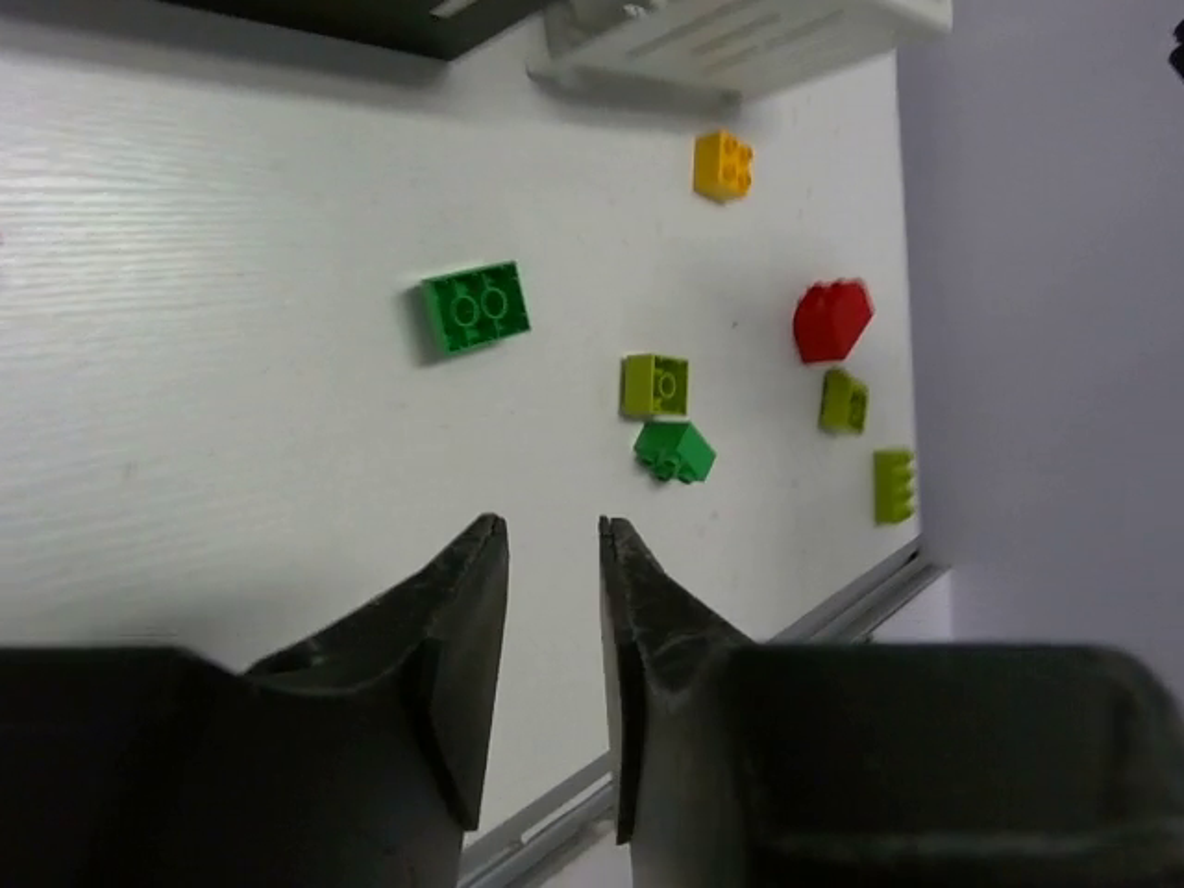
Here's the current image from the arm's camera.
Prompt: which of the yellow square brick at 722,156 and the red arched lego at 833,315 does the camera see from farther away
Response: red arched lego

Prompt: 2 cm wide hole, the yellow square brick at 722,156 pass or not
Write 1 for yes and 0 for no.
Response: 0

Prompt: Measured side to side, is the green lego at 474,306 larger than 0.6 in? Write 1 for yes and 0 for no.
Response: 1

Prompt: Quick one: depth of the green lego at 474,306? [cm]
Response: 30.7

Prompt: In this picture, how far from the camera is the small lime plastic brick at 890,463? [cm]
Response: 62.3

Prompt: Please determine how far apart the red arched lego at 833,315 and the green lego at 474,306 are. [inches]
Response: 11.9

